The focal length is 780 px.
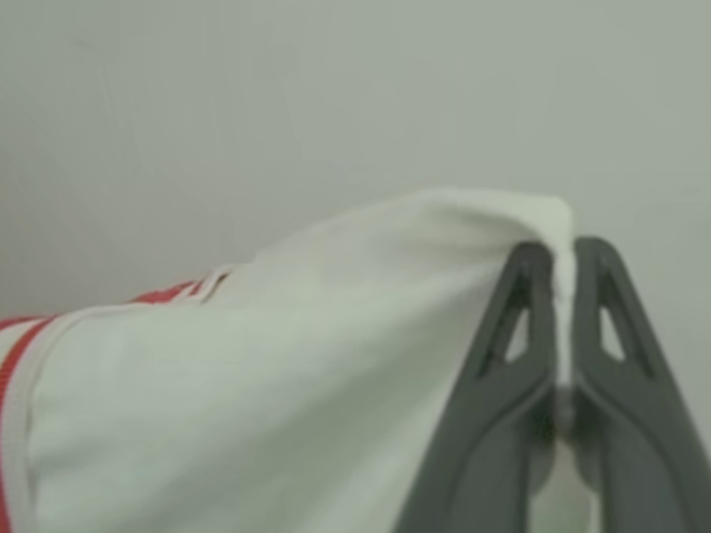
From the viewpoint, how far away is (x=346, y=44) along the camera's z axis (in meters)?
0.309

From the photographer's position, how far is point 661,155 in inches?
11.18

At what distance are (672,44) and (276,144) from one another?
16.5cm

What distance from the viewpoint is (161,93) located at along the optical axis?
33.9 cm

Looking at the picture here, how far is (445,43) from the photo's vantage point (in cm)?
29.7

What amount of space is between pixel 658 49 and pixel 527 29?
0.051 meters

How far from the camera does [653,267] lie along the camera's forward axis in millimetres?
300

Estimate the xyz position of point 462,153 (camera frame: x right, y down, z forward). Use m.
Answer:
(0.043, -0.046, 0.310)

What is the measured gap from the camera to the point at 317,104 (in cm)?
32.1

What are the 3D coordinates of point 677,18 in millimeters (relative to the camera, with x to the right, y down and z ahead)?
(119, -94, 267)

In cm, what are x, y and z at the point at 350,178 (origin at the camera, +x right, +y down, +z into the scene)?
(-0.2, -3.7, 32.8)

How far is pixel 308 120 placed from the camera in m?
0.324

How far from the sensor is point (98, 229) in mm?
368

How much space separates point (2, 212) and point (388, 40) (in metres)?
0.191

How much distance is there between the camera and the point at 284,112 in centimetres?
32.6
